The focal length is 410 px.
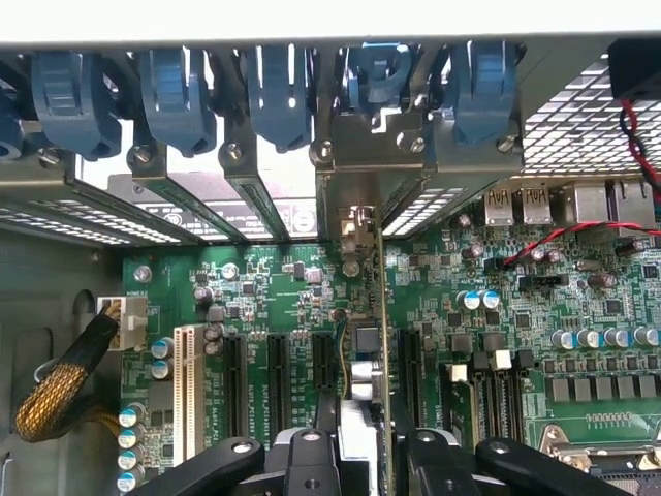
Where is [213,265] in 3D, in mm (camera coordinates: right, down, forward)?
(-56, 6, 196)

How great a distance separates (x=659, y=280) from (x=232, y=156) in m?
0.219

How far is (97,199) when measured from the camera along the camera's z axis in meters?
0.106

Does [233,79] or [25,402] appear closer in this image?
[233,79]

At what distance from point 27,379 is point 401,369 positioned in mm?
148

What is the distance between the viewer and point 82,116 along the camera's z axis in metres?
0.077

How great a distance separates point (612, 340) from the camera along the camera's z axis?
0.191 metres

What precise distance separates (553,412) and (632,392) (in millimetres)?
37

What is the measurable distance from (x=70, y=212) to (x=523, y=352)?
181 mm

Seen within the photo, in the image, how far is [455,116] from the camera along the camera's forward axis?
3.26 inches

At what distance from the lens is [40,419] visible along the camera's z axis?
4.81 inches

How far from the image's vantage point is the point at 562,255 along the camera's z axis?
20.1 centimetres

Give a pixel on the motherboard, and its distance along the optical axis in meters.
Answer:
(269, 293), 0.195 meters

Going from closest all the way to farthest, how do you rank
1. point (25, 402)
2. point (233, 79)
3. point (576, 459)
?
point (233, 79)
point (25, 402)
point (576, 459)

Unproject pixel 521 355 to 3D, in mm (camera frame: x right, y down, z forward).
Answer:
(84, 46, 178)

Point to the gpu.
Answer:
[371,310]

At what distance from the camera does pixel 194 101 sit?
7.8 centimetres

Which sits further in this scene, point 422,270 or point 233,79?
point 422,270

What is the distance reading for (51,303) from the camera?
0.155m
